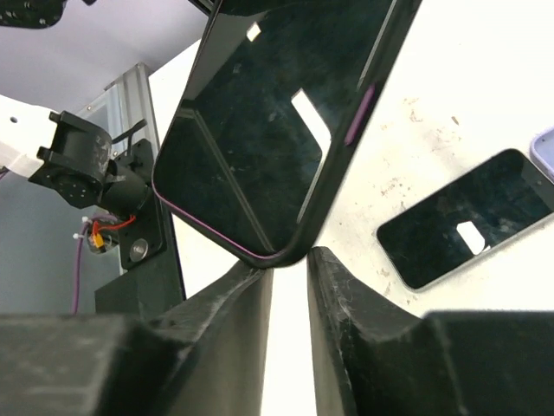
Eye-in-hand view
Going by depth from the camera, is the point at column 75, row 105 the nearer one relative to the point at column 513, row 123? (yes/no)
no

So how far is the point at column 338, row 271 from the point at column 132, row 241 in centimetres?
44.7 cm

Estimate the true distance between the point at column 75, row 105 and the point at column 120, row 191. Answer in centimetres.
34.7 cm

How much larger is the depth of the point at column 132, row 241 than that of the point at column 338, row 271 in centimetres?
39.5 cm

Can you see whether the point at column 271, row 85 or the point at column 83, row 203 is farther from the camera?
the point at column 83, row 203

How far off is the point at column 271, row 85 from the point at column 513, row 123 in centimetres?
31.1 cm

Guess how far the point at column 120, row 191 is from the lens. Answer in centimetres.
48.7 cm

